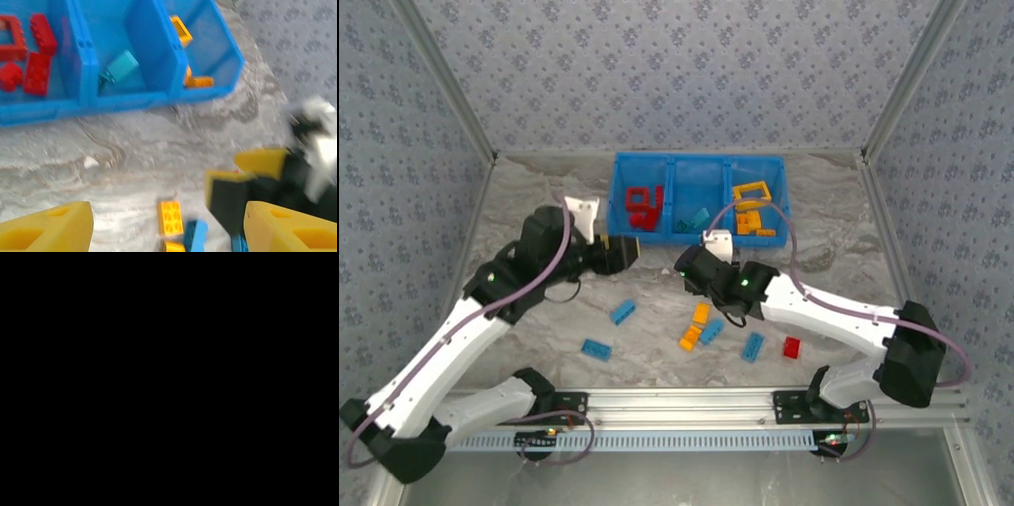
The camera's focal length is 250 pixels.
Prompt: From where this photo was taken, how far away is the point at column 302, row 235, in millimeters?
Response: Roughly 70 mm.

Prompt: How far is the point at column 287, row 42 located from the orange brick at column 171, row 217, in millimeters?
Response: Roughly 653 mm.

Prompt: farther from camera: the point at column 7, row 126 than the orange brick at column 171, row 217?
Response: No.

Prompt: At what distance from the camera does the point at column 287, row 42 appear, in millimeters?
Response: Roughly 761 mm.

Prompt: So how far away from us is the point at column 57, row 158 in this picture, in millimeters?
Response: Roughly 361 mm.

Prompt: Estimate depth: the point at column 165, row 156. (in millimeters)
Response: Roughly 449 mm.

